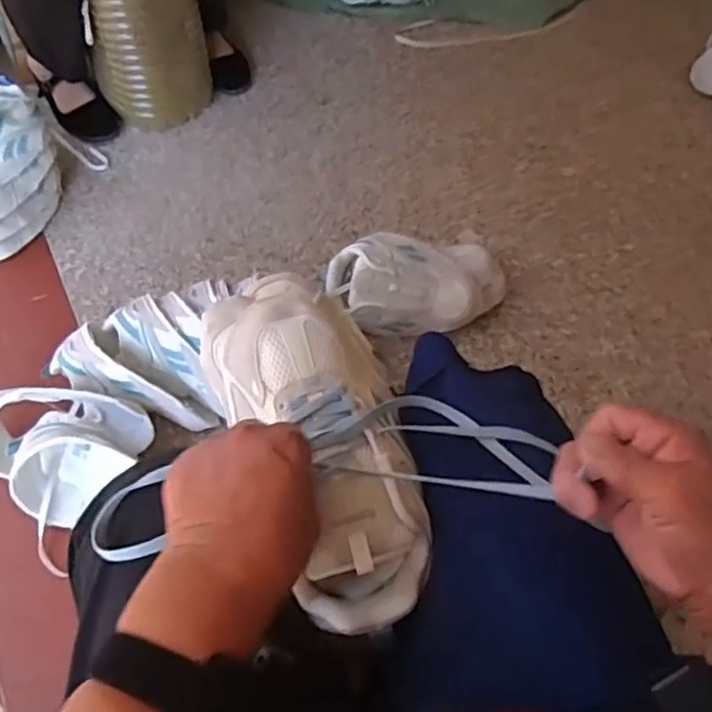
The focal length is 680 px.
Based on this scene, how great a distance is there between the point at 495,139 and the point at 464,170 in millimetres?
97

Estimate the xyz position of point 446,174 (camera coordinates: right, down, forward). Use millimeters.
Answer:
(159, -319, 1187)

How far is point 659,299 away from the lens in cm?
106.2

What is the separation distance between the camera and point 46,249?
108.1 centimetres

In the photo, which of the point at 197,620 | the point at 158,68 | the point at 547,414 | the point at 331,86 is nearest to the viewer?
the point at 197,620

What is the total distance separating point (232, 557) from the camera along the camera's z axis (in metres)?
0.319

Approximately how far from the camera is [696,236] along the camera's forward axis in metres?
1.113

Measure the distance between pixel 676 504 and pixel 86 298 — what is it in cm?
91.8

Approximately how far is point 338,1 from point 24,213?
2.636ft

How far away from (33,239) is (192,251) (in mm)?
254

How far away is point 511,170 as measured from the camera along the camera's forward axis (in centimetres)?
122.4

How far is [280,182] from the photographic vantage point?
3.829ft

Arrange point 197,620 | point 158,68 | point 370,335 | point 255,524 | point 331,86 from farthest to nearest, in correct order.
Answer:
point 331,86 → point 158,68 → point 370,335 → point 255,524 → point 197,620

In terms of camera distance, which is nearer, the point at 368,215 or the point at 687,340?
the point at 687,340

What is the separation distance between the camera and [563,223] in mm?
1123

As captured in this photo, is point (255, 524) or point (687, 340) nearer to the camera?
point (255, 524)

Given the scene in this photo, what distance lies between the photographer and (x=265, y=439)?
1.157 ft

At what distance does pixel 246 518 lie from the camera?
1.085ft

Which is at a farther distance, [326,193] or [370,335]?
[326,193]

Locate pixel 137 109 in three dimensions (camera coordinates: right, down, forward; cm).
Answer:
(-38.8, -43.7, 119.0)

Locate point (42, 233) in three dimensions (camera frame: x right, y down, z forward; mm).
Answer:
(-509, -198, 1094)

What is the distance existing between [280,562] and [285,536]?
13 millimetres

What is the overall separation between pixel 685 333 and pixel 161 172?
892 millimetres
